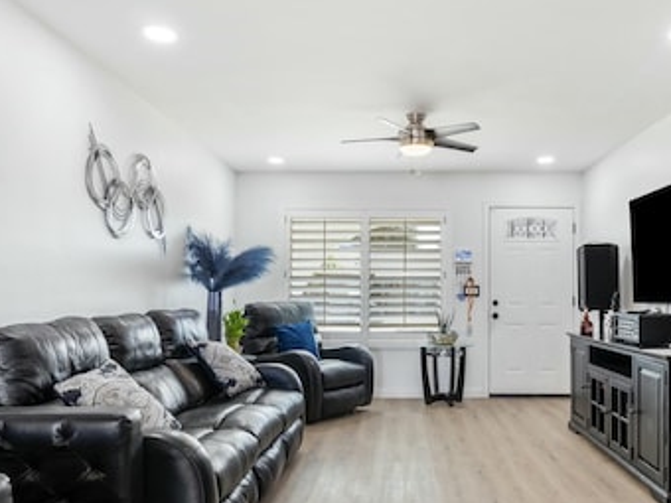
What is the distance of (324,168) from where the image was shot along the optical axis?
7.02m

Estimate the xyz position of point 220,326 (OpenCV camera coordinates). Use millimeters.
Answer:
(-1010, 676, 5707)

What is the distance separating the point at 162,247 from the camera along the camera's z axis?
16.7 ft

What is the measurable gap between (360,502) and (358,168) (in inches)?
166

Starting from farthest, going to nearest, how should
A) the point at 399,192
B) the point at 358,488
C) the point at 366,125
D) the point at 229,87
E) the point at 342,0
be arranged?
the point at 399,192
the point at 366,125
the point at 229,87
the point at 358,488
the point at 342,0

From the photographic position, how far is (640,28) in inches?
128

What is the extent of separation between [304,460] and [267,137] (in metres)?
2.81

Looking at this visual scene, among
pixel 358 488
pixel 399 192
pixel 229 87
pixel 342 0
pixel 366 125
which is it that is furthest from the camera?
pixel 399 192

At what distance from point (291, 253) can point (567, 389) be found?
3421 millimetres

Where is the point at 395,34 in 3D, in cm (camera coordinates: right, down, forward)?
(33, -113, 342)

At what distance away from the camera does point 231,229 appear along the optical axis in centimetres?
713

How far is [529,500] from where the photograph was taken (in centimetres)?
341

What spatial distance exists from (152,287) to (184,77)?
1561 millimetres

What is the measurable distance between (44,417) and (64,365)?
2.18 ft

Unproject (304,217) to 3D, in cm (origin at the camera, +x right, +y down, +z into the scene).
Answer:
(-32, -36, 718)

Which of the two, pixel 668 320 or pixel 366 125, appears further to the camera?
pixel 366 125

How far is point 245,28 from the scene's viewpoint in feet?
11.2

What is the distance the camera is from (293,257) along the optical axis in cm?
715

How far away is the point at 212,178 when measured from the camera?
635cm

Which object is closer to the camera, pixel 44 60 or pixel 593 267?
pixel 44 60

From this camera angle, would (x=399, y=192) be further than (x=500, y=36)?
Yes

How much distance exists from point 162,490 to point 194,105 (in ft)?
10.4

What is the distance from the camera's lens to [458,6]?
3.10m
